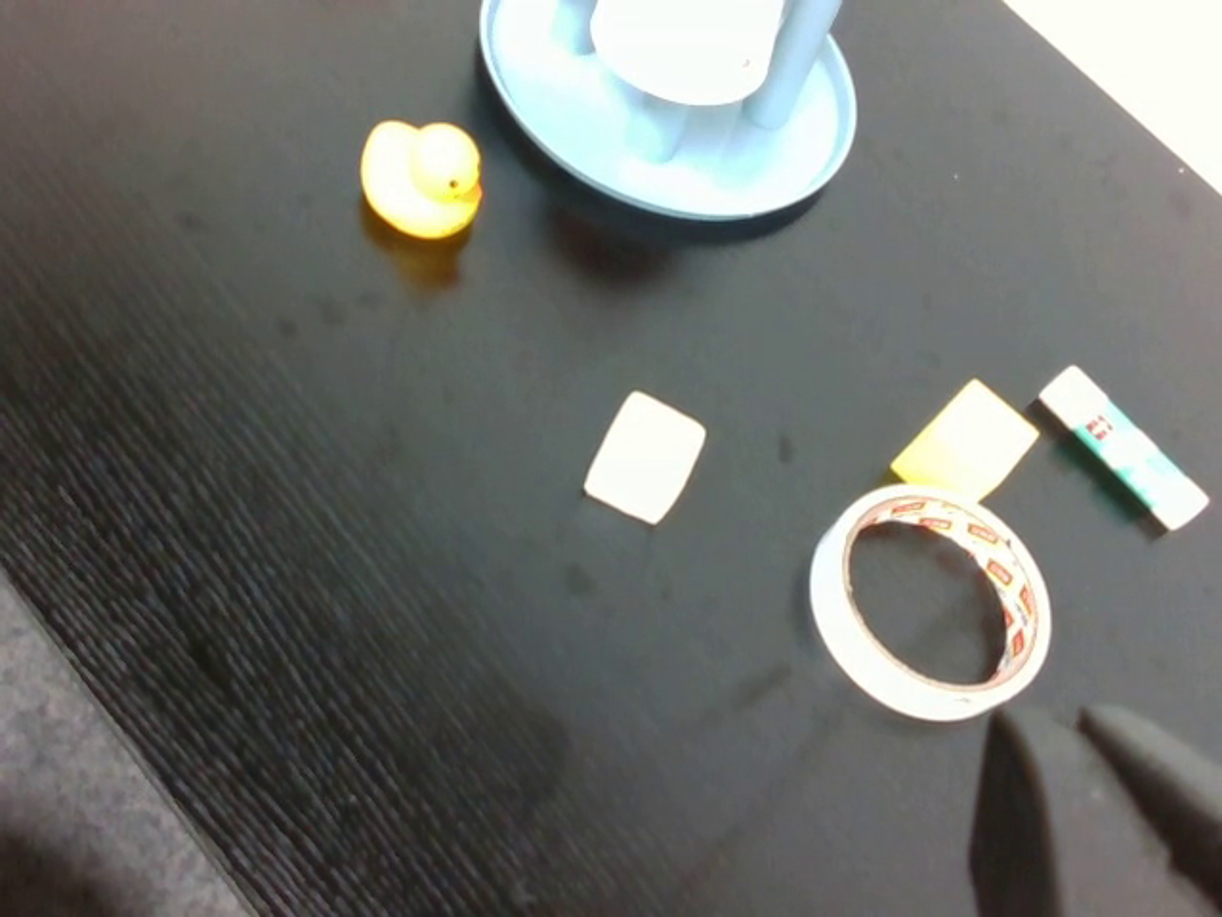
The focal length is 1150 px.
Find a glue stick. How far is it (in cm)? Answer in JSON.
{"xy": [1072, 396], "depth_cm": 55.1}
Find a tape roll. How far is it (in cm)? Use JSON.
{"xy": [940, 511], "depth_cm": 49.7}
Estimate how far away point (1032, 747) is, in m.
0.10
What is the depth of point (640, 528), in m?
0.47
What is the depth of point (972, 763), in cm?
45.7
